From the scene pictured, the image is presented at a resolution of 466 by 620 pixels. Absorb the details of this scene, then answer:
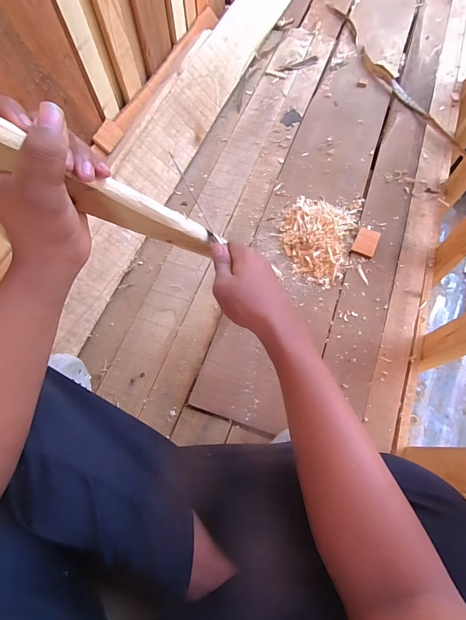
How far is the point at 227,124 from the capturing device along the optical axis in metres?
0.817

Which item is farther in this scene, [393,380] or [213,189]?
[213,189]

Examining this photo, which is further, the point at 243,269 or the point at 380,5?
the point at 380,5

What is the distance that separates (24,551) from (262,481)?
314mm

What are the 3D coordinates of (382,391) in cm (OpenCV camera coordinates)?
(25.9, 14.1, 56.2)

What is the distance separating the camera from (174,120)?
72.6 centimetres

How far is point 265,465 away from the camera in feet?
1.682

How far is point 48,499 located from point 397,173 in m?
0.858

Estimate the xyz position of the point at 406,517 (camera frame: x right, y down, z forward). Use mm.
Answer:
(150, 179, 280)

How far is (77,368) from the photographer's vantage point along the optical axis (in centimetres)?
49.5

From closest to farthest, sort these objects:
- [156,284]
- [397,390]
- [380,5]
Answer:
[397,390] → [156,284] → [380,5]

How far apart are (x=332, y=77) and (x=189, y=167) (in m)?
0.488

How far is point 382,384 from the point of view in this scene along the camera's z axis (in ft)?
1.855

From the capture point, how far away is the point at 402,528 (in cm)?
27.2

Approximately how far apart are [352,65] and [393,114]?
7.97 inches

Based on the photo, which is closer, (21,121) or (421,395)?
(21,121)

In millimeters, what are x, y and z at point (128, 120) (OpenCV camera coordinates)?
(-224, -406, 696)

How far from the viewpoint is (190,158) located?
744 mm

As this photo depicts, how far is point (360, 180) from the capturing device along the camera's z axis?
2.442ft

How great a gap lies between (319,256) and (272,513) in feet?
1.487

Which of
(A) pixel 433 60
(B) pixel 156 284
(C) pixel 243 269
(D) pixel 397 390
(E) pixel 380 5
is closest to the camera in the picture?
(C) pixel 243 269

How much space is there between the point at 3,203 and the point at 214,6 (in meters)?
1.078

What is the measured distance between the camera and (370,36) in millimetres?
952
